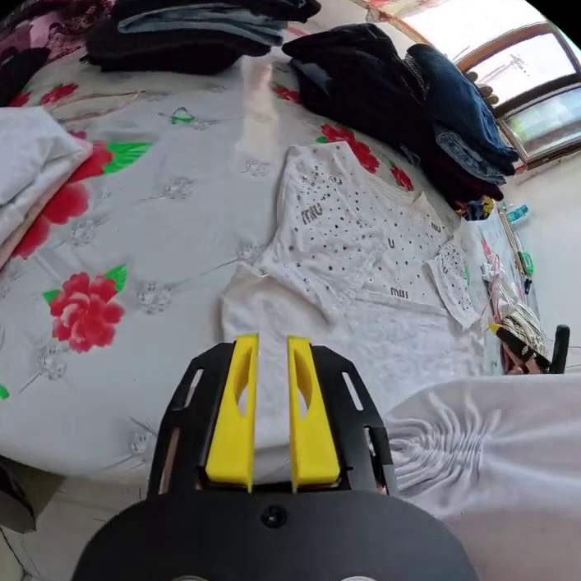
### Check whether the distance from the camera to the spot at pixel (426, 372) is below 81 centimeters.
Yes.

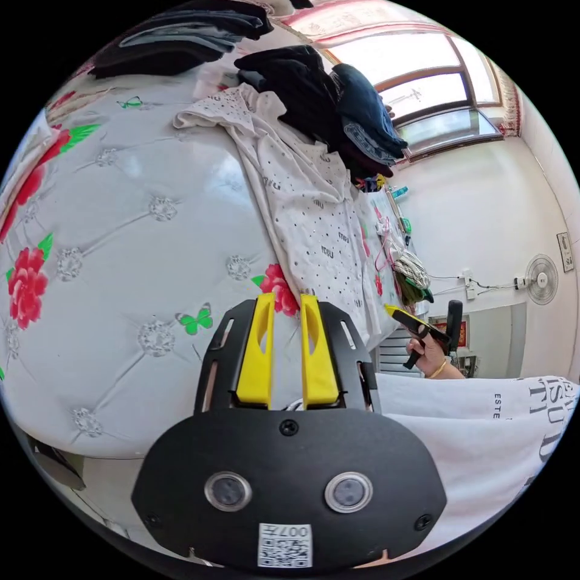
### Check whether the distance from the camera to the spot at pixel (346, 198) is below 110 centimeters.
Yes.

